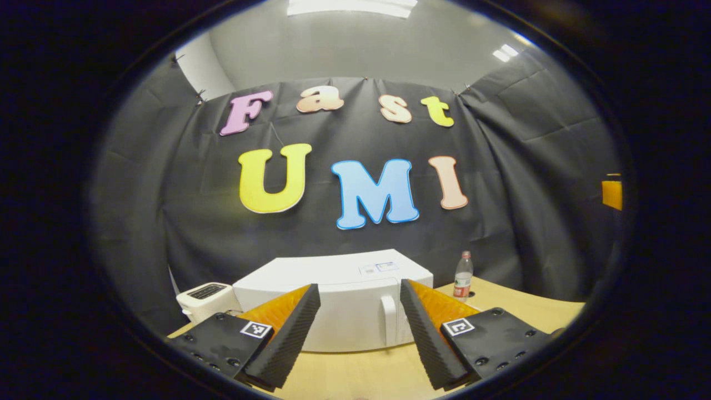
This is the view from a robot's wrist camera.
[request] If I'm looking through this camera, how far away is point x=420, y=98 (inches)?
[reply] 36.7
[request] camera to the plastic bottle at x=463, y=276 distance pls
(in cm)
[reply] 47.2
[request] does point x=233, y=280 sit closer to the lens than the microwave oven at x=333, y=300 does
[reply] No.
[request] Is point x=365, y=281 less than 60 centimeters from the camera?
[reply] Yes.
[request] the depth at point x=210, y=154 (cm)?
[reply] 64.6
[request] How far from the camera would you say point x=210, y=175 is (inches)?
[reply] 24.5
